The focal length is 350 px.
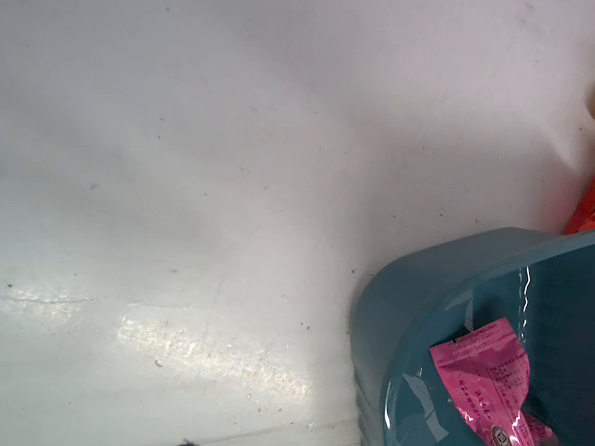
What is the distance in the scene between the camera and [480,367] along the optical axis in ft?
0.63

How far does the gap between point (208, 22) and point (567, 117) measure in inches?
8.34

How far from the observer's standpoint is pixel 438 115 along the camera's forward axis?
17.7cm

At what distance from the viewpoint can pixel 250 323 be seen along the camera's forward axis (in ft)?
0.56

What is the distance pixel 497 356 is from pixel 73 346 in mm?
214

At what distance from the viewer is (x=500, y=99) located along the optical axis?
18.7cm

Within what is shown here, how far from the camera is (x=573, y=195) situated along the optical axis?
22.2 centimetres

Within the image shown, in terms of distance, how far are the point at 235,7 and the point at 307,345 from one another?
0.473 feet

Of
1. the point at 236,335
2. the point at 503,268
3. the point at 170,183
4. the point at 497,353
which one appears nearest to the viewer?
the point at 503,268

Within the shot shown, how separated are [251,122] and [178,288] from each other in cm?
7.3

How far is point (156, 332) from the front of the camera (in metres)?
0.16

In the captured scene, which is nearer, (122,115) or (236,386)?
(122,115)

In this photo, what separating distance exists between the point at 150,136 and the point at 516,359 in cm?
21.4

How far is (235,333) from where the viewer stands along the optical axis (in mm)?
169

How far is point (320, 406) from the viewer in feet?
0.63

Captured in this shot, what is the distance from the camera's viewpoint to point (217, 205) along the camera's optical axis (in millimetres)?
155

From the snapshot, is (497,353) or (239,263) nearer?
(239,263)

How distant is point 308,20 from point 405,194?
87 mm

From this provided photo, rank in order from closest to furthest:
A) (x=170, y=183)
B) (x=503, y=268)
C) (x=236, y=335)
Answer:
(x=503, y=268) < (x=170, y=183) < (x=236, y=335)

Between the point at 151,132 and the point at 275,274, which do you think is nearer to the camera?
the point at 151,132

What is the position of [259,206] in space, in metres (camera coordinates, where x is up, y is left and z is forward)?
(0.006, 0.015, 0.160)

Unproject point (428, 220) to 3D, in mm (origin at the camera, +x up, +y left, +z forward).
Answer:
(1, -74, 188)

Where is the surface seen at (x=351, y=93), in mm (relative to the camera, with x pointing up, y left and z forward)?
(55, -26, 162)
